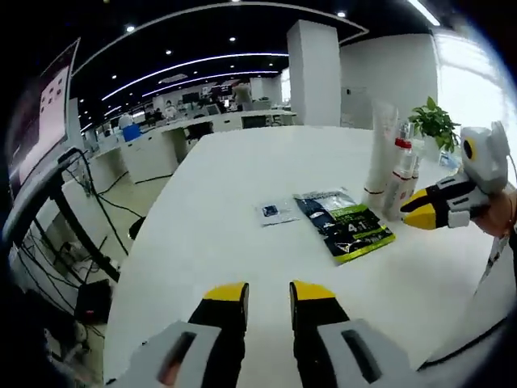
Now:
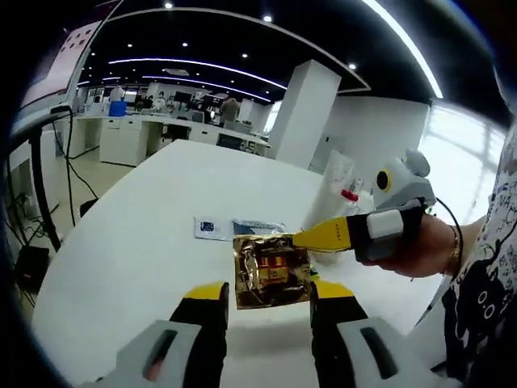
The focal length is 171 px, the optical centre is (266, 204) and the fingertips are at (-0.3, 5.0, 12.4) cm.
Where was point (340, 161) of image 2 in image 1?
[384, 110]
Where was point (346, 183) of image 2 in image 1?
[396, 131]
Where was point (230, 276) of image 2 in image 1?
[312, 252]
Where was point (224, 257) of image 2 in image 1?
[300, 237]
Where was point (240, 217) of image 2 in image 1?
[299, 191]
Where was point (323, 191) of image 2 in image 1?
[378, 145]
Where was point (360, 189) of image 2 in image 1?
[411, 136]
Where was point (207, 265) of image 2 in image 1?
[284, 248]
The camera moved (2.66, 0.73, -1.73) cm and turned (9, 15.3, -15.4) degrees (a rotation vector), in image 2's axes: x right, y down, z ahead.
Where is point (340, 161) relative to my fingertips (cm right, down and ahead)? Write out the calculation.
Match in image 1: (384, 110)
Lens distortion: too large to triangulate
Depth by eye ≈ 25.4 cm
Right of the camera ≈ 12.1 cm
Down from the camera ≈ -7.0 cm
Offset = (right, down, depth) - fingertips = (12.1, -7.0, 25.4) - (-0.3, 5.0, 12.4) = (12.4, -12.0, 13.0) cm
Would the fingertips close on that exact spot? no
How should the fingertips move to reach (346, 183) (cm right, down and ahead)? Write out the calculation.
Match in image 1: (396, 131)
Lens distortion: too large to triangulate
Depth by eye ≈ 27.8 cm
Right of the camera ≈ 14.2 cm
Down from the camera ≈ -3.6 cm
Offset = (right, down, depth) - fingertips = (14.2, -3.6, 27.8) - (-0.3, 5.0, 12.4) = (14.5, -8.6, 15.4) cm
Would the fingertips close on that exact spot? no
